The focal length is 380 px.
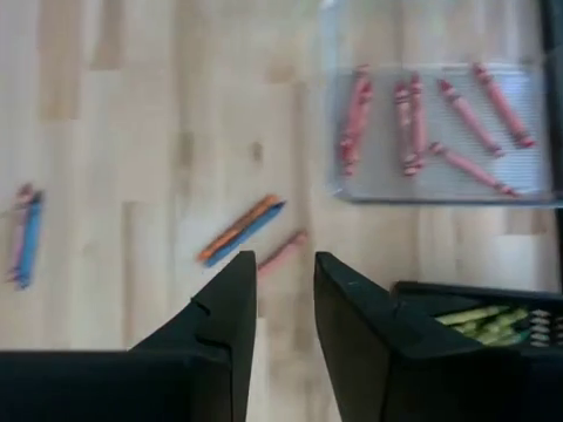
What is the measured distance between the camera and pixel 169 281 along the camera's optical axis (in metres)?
0.35

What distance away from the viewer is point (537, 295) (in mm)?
314

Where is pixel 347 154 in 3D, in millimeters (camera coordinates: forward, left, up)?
(358, -61, 53)

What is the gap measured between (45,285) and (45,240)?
0.137ft

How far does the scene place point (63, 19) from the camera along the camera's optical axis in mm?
359

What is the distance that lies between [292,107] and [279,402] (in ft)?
0.90

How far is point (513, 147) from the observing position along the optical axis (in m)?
0.37

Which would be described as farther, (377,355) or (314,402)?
(314,402)

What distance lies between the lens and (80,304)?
342 millimetres

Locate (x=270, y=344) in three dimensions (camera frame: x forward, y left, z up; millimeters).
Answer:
(349, 11, -121)

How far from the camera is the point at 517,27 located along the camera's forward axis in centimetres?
38.1

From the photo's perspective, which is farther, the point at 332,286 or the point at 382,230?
the point at 382,230

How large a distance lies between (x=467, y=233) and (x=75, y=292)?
0.37 metres

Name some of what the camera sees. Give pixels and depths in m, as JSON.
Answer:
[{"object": "black bin", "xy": [493, 317], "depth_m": 0.352}]

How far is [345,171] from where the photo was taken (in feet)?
1.19

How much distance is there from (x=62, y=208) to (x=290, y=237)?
0.712 ft

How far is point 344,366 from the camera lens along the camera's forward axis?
0.278ft
